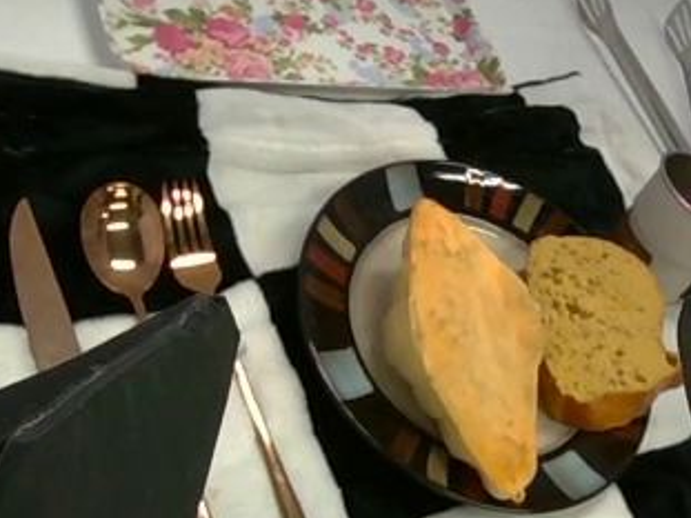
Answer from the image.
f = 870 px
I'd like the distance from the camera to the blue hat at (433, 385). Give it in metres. blue hat not visible
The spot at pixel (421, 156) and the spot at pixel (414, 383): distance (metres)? 0.170
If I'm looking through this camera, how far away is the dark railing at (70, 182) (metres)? dark railing not found
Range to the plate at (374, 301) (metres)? 0.477
